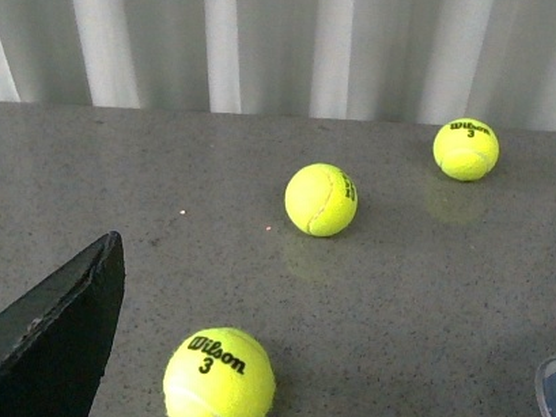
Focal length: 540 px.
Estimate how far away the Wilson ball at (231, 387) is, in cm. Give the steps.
True span: about 6.8 cm
Endpoints: (162, 387), (275, 387)
Apparent span = 275 - 162 = 113 px
Distance from the camera = focal length * true span / apparent span = 540 * 6.8 / 113 = 32.5 cm
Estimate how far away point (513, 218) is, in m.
0.558
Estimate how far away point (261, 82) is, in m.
0.704
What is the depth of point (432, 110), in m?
0.716
